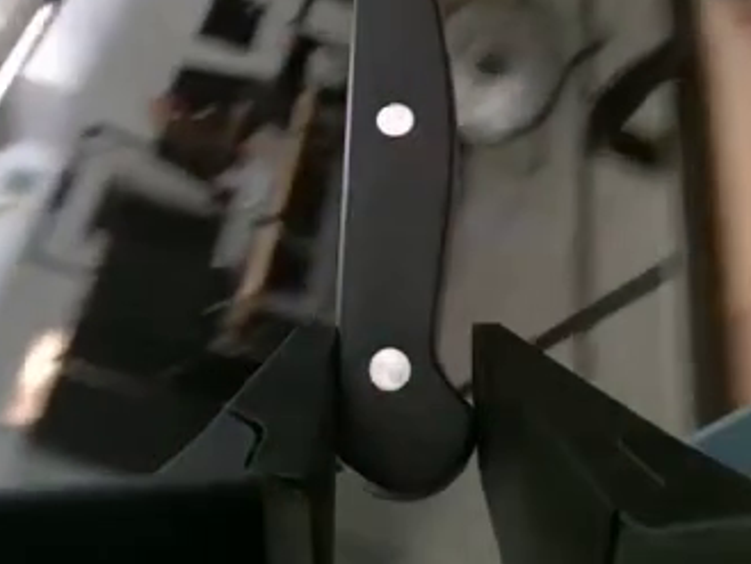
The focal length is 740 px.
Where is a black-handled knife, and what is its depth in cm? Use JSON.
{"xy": [407, 430], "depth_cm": 9.7}
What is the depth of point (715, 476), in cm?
6.4
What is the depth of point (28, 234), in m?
3.720
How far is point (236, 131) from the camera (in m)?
4.140
